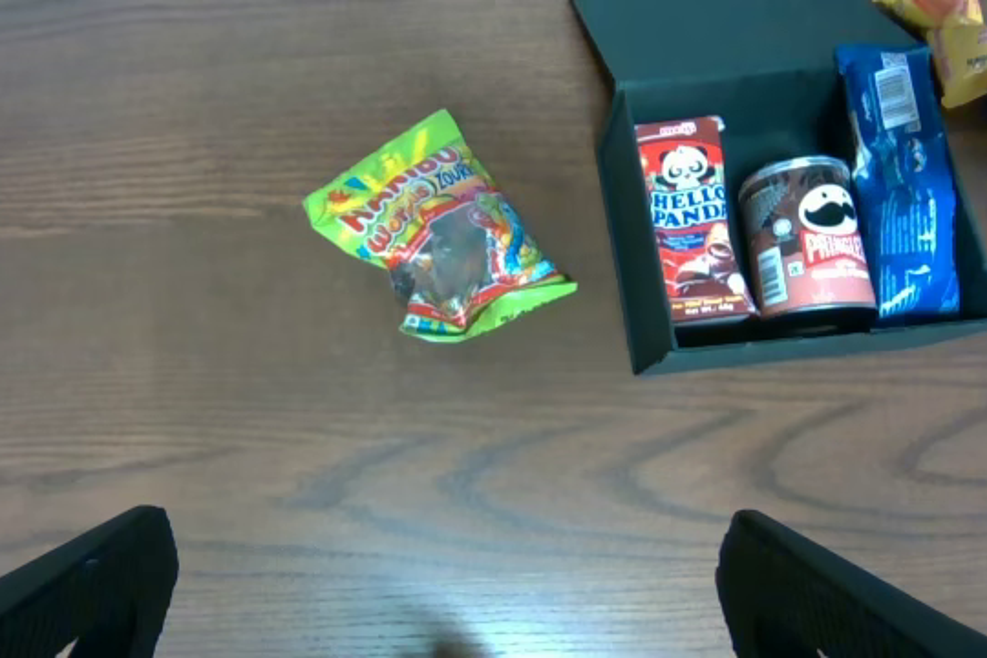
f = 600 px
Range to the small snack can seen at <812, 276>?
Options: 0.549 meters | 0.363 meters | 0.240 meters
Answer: 0.363 meters
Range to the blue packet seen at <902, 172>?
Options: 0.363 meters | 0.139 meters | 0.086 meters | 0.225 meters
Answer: 0.363 meters
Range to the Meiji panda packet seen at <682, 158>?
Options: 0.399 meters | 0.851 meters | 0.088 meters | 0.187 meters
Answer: 0.399 meters
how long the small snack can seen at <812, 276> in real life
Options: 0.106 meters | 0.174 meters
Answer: 0.106 meters
